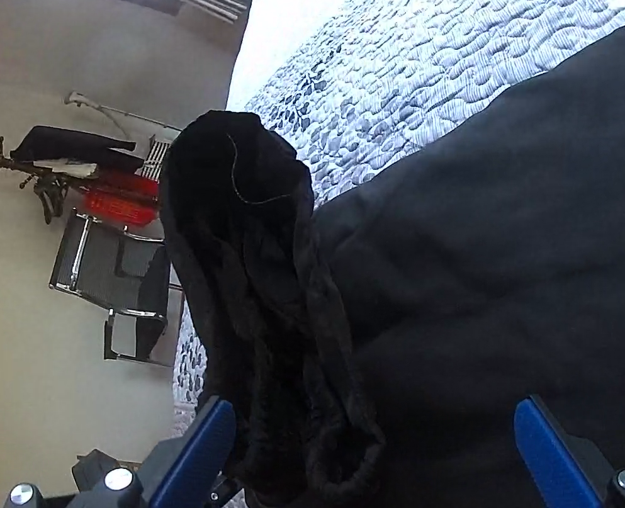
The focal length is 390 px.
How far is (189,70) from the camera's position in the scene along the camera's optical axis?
2267 millimetres

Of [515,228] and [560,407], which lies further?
[515,228]

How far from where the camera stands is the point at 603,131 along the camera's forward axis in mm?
95

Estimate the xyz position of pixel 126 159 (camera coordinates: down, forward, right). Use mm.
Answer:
(-548, 1965, -1062)

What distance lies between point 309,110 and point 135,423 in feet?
7.017

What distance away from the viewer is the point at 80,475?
0.224 m

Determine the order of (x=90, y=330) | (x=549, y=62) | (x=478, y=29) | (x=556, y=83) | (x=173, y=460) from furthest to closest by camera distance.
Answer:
(x=90, y=330), (x=478, y=29), (x=549, y=62), (x=556, y=83), (x=173, y=460)

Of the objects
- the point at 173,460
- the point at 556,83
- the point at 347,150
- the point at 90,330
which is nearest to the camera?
the point at 173,460

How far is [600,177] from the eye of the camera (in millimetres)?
94

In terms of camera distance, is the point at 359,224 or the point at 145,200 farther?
the point at 145,200

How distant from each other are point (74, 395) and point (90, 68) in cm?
201.6

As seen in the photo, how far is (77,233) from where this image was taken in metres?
1.542

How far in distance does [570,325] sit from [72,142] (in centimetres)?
227.7

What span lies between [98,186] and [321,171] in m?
2.057

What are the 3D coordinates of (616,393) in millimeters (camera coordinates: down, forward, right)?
(37, 78, 84)

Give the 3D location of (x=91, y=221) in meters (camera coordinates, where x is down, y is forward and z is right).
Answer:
(-0.179, 1.631, -1.062)

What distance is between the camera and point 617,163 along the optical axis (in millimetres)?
90

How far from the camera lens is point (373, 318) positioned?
0.173m

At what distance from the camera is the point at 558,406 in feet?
0.306

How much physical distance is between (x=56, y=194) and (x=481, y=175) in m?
2.345

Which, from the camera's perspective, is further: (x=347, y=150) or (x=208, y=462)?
(x=347, y=150)

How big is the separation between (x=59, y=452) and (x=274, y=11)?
7.614 ft

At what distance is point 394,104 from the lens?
318mm
